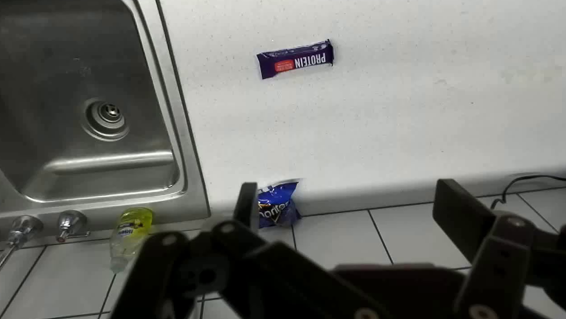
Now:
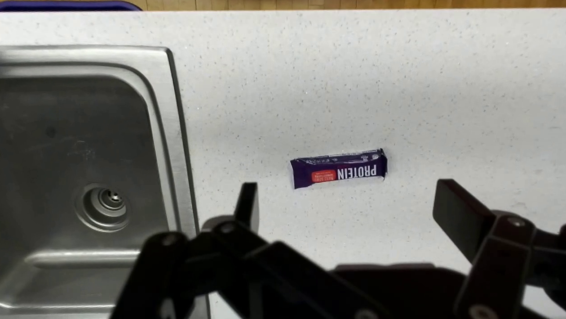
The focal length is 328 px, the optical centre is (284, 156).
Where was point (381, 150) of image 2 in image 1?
[328, 40]
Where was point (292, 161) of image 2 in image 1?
[258, 55]
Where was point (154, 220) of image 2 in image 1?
[150, 126]
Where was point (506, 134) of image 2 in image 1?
[426, 20]
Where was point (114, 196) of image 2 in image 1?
[112, 111]
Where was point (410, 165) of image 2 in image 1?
[353, 53]
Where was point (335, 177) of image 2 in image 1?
[294, 66]
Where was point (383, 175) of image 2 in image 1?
[331, 62]
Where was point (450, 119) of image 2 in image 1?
[381, 10]
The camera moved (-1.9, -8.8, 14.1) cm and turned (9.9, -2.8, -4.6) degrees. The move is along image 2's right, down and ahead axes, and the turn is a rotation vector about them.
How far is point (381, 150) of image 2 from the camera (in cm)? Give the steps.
Match in image 1: (328, 40)
Lens distortion: small
Corrected for the turn = (328, 40) rotated by (-9.9, 2.8, 4.6) degrees = (349, 104)
Parallax in y = 104 - 150 = -46 px
Pixels from centre = 104 - 156 = -52 px
Depth = (focal length · move down - pixels from centre · move ahead) / parallax = (328 · (-8.8) - (-52) · 14.1) / (-46) = (-2886.4 - (-733.2)) / (-46) = -2153.2 / (-46) = 46.8 cm
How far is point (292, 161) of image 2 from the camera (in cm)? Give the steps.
Match in image 1: (258, 55)
Lens distortion: small
Corrected for the turn = (258, 55) rotated by (-9.9, 2.8, 4.6) degrees = (280, 114)
Parallax in y = 114 - 161 = -47 px
Pixels from centre = 114 - 156 = -42 px
Depth = (focal length · move down - pixels from centre · move ahead) / parallax = (328 · (-8.8) - (-42) · 14.1) / (-47) = (-2886.4 - (-592.2)) / (-47) = -2294.2 / (-47) = 48.8 cm
